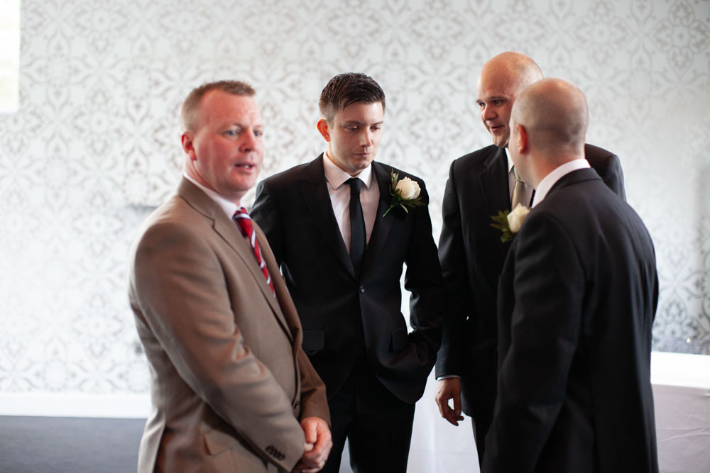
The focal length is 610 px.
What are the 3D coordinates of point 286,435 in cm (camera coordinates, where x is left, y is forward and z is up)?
(18, 157, -51)

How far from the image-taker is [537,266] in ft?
4.93

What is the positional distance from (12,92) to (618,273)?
469cm

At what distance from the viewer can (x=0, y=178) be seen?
457 cm

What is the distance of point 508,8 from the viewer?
4547 mm

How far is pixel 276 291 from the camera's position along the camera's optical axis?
1811mm

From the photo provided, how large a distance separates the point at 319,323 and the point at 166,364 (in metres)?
0.75

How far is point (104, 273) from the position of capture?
4.60 m

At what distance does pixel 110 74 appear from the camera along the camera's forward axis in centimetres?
451

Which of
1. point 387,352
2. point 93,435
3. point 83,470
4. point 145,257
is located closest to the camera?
point 145,257

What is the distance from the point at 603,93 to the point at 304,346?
137 inches

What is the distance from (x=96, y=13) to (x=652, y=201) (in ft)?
14.4

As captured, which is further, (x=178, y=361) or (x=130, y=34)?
(x=130, y=34)

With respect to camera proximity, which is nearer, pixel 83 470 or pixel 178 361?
pixel 178 361

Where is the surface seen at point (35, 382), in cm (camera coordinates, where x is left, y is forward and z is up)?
(243, 465, -111)

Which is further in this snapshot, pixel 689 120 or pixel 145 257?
pixel 689 120

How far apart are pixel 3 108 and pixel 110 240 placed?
1.28 metres

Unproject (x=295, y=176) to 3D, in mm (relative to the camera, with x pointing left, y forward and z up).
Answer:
(224, 2307, 225)

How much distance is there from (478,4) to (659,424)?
3.18m

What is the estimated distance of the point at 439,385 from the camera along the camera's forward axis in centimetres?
234

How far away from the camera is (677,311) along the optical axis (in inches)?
184

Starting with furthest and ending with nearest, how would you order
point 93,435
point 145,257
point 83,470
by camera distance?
point 93,435 → point 83,470 → point 145,257

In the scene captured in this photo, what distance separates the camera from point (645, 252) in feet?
5.13
